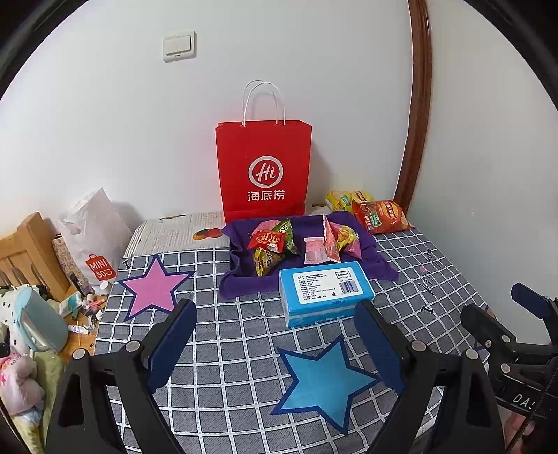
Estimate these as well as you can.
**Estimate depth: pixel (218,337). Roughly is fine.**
That's 0.32 meters.

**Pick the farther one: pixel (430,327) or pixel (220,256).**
Probably pixel (220,256).

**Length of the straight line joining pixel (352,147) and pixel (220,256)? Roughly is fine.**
I get 0.53 meters.

